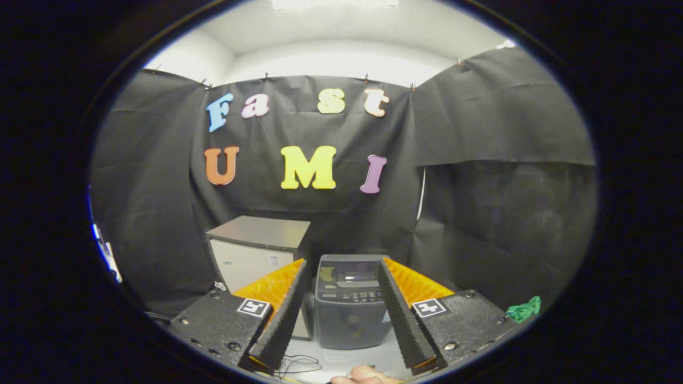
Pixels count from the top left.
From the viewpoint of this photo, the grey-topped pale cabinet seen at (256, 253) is 0.451 m away.
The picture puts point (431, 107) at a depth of 0.861 m.
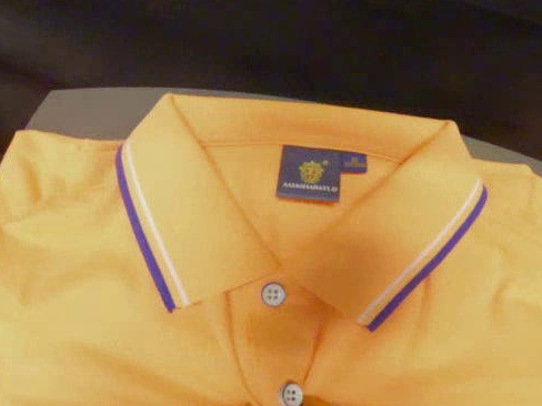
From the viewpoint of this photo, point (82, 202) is 0.141 m away.
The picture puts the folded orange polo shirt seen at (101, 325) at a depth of 0.119 m.
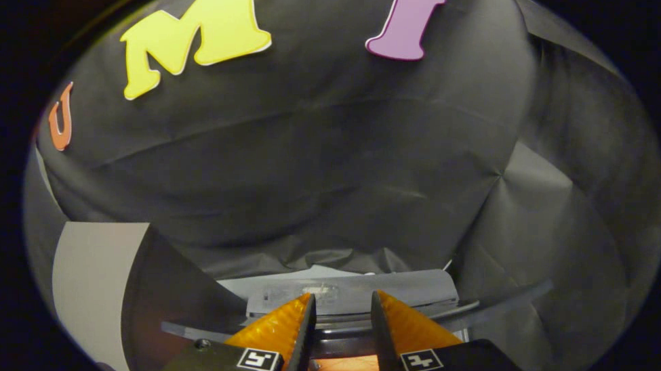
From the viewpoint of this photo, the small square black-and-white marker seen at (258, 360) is 0.052 m away.
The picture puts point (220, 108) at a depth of 0.393 m.
